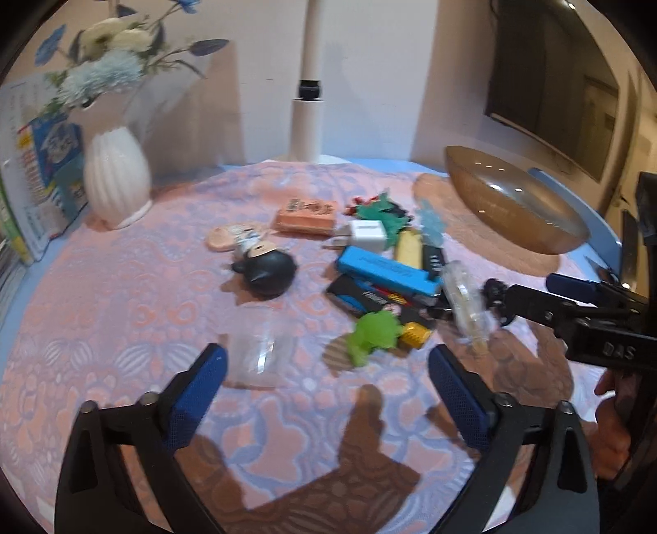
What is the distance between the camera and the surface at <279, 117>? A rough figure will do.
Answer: 37 cm
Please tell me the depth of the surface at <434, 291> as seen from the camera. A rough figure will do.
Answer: 17 cm
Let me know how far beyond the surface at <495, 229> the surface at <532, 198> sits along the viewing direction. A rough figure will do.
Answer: 8 cm
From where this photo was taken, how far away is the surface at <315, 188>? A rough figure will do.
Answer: 28 cm
